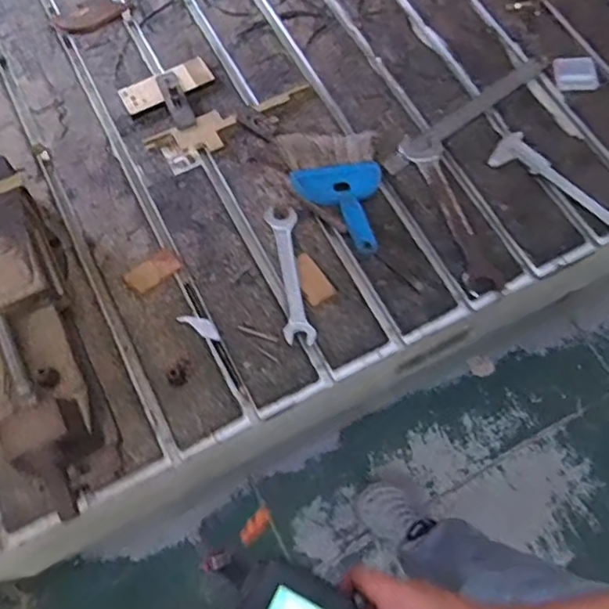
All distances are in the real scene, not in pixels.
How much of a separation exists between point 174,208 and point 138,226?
5.3 cm

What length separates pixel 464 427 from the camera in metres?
1.435

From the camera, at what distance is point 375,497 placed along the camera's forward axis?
4.224 feet

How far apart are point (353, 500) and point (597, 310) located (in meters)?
0.791

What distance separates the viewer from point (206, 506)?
53.58 inches

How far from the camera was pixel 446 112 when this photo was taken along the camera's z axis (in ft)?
2.805

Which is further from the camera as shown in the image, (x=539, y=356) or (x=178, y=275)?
(x=539, y=356)

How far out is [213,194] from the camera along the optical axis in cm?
79.7

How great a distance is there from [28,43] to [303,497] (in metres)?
1.068

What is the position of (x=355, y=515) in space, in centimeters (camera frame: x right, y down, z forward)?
(11.9, 48.9, 136.1)

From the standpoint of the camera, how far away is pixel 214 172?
81.3 centimetres

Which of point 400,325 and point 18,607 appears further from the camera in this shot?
point 18,607

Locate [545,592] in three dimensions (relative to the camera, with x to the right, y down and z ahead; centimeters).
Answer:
(30.6, 36.4, 74.4)

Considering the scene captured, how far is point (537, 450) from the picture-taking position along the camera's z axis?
141.1 cm

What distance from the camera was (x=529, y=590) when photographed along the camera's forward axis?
75.8cm

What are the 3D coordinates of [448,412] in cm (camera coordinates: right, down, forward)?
(35.3, 26.5, 144.5)

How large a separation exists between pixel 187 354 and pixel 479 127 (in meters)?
0.516

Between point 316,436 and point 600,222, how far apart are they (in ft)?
2.768

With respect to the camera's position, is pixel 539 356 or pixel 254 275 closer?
pixel 254 275

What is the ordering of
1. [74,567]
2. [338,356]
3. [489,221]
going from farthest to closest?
[74,567]
[489,221]
[338,356]

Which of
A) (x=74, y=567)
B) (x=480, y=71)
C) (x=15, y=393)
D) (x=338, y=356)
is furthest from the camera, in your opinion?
(x=74, y=567)

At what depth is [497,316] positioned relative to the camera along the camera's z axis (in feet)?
4.932

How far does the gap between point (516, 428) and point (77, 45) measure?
4.046ft
